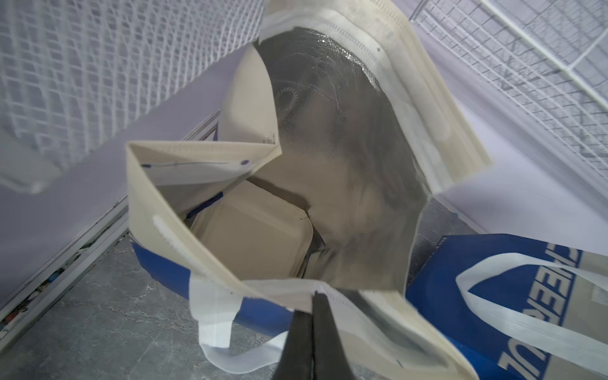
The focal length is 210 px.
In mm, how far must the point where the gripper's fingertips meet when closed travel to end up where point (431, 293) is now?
316

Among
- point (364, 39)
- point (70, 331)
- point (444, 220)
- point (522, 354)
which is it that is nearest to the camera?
point (364, 39)

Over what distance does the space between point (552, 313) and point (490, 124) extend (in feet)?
0.926

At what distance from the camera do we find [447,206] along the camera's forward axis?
0.496 m

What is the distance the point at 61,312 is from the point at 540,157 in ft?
2.441

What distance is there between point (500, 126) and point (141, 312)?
0.617m

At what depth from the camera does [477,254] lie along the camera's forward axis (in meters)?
0.328

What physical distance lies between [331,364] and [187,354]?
0.306 metres

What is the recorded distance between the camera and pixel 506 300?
266 mm

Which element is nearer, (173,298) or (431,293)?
(173,298)

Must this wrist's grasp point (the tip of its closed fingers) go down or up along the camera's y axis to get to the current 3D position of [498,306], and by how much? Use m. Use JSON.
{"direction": "down", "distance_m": 0.071}

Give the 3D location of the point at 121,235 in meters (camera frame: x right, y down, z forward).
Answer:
(-0.256, 0.062, 0.295)

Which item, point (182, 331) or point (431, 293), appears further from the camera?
point (431, 293)

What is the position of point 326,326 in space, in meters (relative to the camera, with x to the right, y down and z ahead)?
(0.007, 0.045, 0.074)

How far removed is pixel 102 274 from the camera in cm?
27.4

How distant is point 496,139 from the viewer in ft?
1.291

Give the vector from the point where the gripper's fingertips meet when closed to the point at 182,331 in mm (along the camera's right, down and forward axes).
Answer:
(-162, 126, 183)

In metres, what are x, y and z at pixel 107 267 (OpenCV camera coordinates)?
(-0.260, 0.098, 0.279)

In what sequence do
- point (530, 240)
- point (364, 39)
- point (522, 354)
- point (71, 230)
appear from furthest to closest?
1. point (530, 240)
2. point (71, 230)
3. point (522, 354)
4. point (364, 39)

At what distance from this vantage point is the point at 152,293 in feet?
0.928

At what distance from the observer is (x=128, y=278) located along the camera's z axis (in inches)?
11.05

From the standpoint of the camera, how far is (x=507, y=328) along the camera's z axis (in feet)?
0.735

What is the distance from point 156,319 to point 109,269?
8.7cm

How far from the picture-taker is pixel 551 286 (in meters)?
0.260

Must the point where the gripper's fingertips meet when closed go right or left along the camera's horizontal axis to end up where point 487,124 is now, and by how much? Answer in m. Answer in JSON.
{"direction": "right", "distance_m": 0.325}

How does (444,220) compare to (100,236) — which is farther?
(444,220)

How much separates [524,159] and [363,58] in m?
0.438
